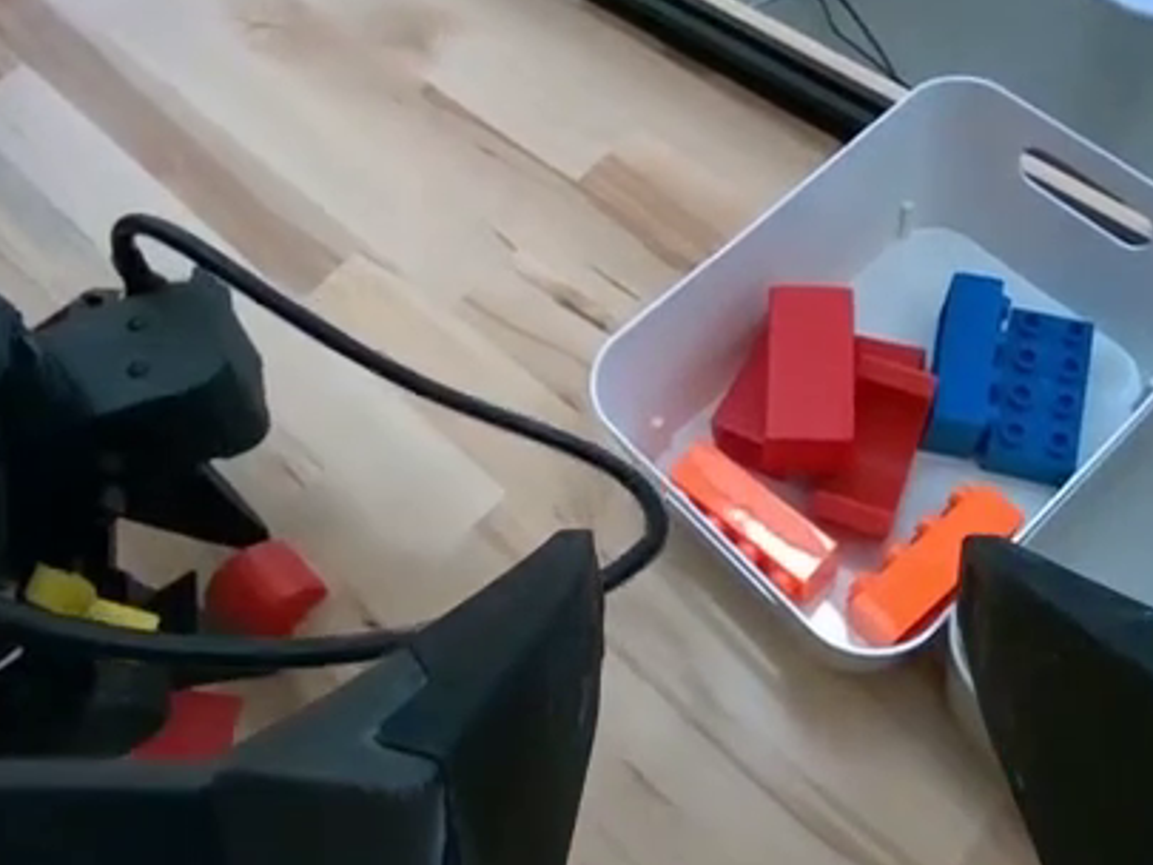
What's the grasp width for the blue brick near (1034, 436), in mm? Tell me briefly. -> roughly 31 mm
Tell which is farther away: the white tray near (920, 209) or the small red block near (807, 308). Answer in a sentence. -> That would be the white tray.
Is the small red block near (807, 308)'s width bigger than 70 mm? -> No.
The length of the small red block near (807, 308) is what, in mm? Answer in a sentence. -> It's 66 mm long.
Roughly how far is the white tray near (920, 209) from the small red block near (807, 308) in the actual scene, in mm? Tell me briefly. -> Approximately 106 mm.
